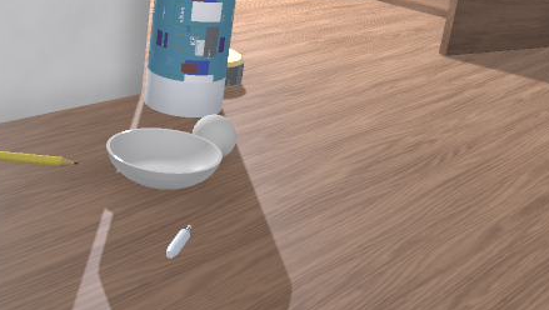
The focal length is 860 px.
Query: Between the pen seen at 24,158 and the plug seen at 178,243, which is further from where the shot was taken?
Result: pen
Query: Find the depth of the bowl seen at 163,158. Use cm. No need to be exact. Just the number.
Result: 79
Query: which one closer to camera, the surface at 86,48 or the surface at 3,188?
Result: surface at 3,188
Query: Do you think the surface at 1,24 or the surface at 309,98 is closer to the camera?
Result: surface at 1,24
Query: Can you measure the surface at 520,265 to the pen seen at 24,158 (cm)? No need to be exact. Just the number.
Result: 43
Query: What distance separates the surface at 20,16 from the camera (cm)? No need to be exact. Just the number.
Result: 80
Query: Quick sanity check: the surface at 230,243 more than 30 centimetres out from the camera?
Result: yes
